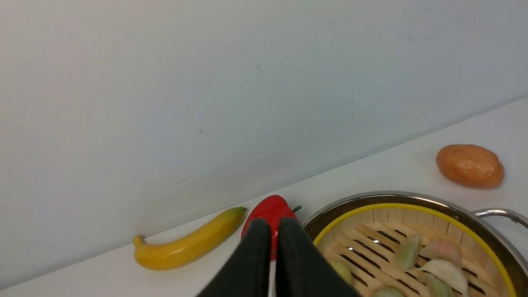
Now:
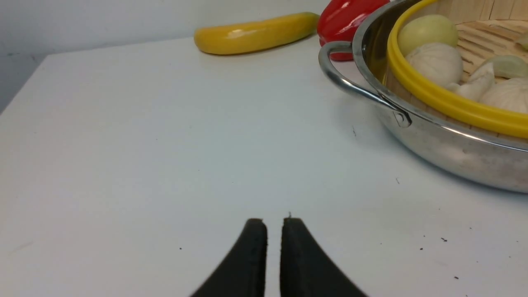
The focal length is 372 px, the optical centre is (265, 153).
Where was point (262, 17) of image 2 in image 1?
[195, 209]
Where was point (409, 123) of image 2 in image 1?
out of view
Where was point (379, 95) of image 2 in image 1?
out of view
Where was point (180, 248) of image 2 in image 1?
out of view
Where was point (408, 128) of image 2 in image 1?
out of view
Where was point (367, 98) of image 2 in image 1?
out of view
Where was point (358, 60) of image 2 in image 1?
out of view
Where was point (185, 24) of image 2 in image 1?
[126, 234]
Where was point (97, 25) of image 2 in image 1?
[45, 258]
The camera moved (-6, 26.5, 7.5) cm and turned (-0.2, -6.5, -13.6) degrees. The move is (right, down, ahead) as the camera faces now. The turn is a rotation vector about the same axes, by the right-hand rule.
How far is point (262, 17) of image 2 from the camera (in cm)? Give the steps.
In image 1: (195, 209)
Lens distortion: small
Without the rotation = (195, 209) rotated by (0.2, 6.5, 13.6) degrees = (227, 194)
Parallax in y = 194 - 17 = 177 px
Pixels from centre = 194 - 153 = 41 px
Depth = (focal length × move down - pixels from centre × move ahead) / parallax = (372 × 26.5 - 41 × 7.5) / 177 = (9858 - 307.5) / 177 = 9550.5 / 177 = 54.0 cm
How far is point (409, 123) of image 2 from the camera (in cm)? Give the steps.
In image 1: out of view, so can't triangulate
Depth ≈ 27.3 cm
